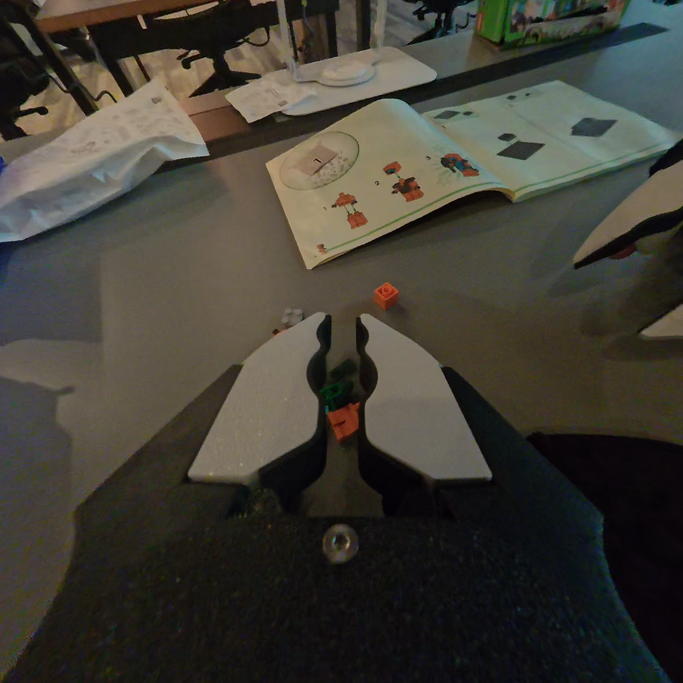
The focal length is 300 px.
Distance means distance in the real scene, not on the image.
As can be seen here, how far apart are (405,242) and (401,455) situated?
0.211 meters

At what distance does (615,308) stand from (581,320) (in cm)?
2.5

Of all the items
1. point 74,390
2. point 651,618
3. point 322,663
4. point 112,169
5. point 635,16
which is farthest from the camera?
point 635,16

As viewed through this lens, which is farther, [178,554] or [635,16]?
[635,16]

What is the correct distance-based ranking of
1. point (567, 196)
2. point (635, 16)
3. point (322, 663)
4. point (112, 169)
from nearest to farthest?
point (322, 663)
point (567, 196)
point (112, 169)
point (635, 16)

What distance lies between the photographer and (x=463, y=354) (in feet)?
0.617

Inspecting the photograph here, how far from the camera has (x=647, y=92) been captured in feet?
1.101

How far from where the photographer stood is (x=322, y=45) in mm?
1603

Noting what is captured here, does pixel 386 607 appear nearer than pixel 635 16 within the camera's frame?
Yes

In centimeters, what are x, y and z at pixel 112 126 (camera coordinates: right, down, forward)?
(-26.2, -24.9, 34.4)

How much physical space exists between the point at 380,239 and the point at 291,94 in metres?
0.298

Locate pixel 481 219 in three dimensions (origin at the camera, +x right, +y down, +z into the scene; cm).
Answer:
(12.0, -10.4, 25.0)

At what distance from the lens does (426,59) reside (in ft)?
1.458

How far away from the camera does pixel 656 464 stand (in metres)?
0.133

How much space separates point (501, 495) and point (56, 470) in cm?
22.9

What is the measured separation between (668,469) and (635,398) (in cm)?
4.6

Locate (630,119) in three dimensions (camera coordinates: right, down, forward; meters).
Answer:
(0.305, -0.235, 0.304)

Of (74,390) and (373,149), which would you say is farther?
(373,149)

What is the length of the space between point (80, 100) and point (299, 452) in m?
2.077

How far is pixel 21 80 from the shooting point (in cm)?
128.4

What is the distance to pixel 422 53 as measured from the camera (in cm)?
45.9

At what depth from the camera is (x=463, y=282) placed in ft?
0.712

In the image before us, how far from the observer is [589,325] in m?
0.190
